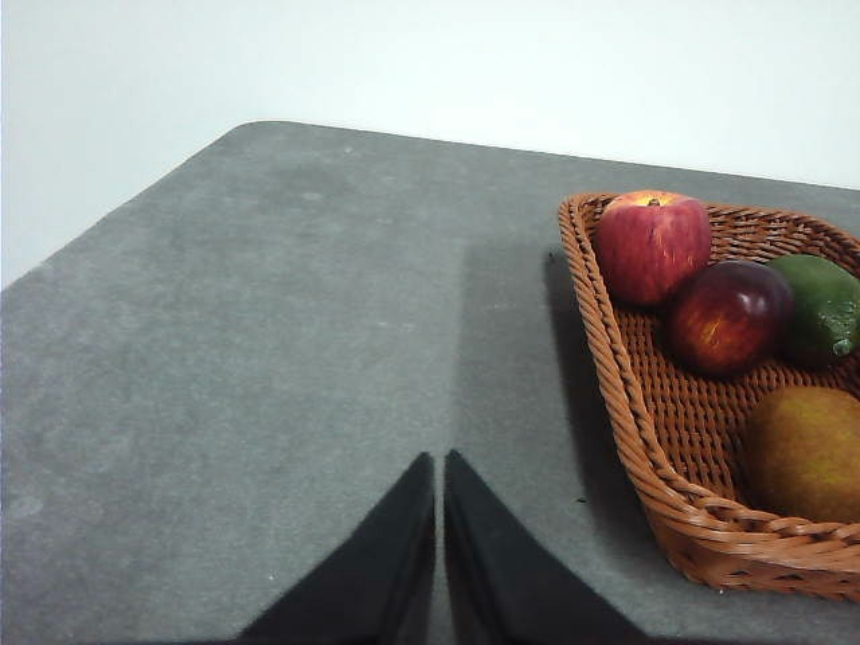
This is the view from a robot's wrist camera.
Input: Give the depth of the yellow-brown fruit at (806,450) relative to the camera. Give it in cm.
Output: 23.9cm
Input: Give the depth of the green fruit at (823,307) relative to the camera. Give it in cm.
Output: 33.2cm
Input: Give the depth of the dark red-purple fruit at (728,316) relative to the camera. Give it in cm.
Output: 31.2cm
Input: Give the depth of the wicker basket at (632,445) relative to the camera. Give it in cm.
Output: 21.6cm
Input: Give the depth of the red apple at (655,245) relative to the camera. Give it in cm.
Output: 35.8cm
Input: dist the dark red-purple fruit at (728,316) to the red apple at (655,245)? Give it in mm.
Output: 66mm
